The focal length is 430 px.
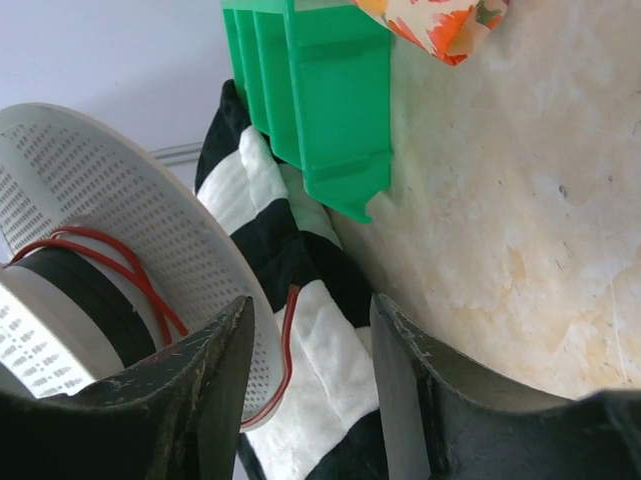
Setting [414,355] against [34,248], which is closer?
[414,355]

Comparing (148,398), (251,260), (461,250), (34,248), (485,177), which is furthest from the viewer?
(251,260)

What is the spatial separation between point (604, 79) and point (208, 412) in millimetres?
183

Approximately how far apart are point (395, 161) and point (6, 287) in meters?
0.300

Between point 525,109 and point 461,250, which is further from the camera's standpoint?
point 461,250

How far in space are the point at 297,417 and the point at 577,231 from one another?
0.824 ft

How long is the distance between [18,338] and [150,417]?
98mm

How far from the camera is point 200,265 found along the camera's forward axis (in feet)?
0.560

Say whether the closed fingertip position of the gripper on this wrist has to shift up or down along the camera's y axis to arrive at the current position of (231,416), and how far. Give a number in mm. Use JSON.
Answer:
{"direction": "down", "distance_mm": 21}

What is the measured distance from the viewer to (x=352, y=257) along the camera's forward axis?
0.541 m

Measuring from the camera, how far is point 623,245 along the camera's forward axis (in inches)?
6.87

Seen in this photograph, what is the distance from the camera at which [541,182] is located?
21.1cm

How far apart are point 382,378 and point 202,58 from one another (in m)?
0.716

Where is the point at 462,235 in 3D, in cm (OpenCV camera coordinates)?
(9.5, -0.3, 29.0)

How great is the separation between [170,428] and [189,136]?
94.6cm

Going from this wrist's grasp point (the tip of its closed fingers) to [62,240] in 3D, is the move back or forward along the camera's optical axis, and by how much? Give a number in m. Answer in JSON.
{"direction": "forward", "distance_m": 0.040}

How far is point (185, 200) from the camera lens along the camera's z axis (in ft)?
0.516

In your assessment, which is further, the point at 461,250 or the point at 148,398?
the point at 461,250

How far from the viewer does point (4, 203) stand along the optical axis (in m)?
0.221

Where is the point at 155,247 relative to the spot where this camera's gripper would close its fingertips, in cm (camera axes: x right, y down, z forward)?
(-6.5, -1.8, 3.0)

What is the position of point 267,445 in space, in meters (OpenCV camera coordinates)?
(-0.045, 0.175, 0.366)

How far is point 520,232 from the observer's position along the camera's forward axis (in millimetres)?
234

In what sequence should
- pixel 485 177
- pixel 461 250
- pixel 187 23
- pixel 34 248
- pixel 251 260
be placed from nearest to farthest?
pixel 34 248 < pixel 485 177 < pixel 461 250 < pixel 251 260 < pixel 187 23

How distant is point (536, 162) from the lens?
21.1 centimetres

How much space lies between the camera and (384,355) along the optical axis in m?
0.114

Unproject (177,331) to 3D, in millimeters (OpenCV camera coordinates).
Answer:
(-64, 41, 193)

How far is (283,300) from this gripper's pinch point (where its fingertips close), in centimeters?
27.7
